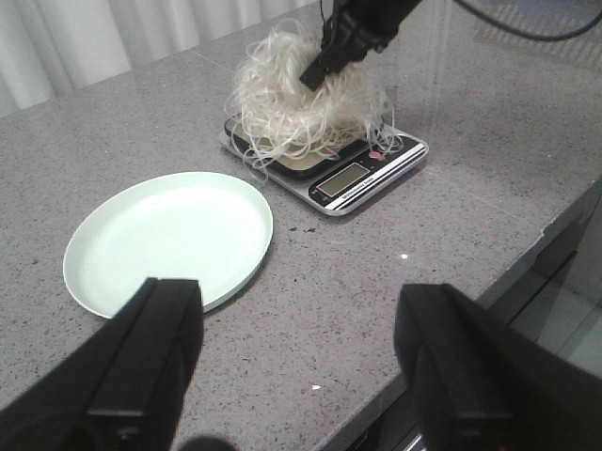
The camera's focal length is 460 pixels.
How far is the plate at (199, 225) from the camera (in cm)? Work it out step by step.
True size ≈ 18.2 cm
Edges: (66, 249), (271, 237)
Apparent size = sqrt((271 - 66)^2 + (249 - 237)^2) = 205 px
Distance from the camera = focal length * true size / apparent size = 460 * 18.2 / 205 = 40.8 cm
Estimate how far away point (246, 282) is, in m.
0.374
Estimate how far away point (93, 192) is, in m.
0.509
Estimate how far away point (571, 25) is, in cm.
72.6
